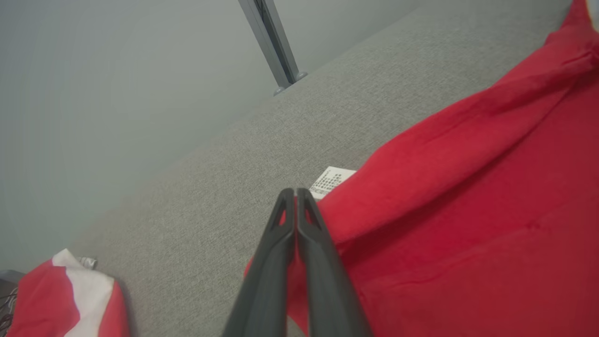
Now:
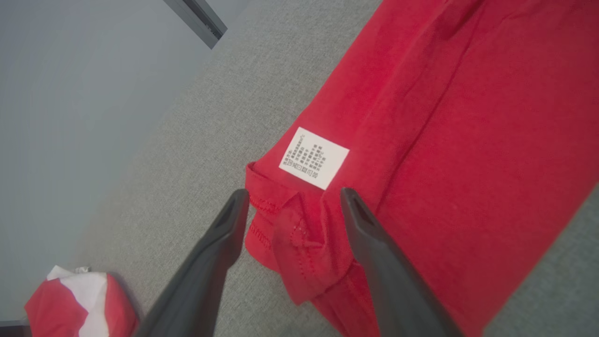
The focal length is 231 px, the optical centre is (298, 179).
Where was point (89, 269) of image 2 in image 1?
[94, 264]
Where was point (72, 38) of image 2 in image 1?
[163, 38]
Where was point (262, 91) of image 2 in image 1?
[336, 153]
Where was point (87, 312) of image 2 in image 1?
[80, 317]
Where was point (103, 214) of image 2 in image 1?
[129, 209]
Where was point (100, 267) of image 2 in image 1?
[107, 267]
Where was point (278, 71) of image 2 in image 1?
[357, 139]
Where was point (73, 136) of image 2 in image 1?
[126, 121]
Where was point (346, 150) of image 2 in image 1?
moved
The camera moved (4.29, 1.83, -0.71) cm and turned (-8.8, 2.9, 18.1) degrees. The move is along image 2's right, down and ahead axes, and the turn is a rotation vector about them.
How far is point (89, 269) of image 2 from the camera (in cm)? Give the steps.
Same point in image 1: (94, 264)
Lens distortion: too large to triangulate
Depth ≈ 27.0 cm
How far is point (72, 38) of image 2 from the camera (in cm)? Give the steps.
Same point in image 1: (163, 38)
Lens distortion: too large to triangulate
Depth ≈ 40.4 cm
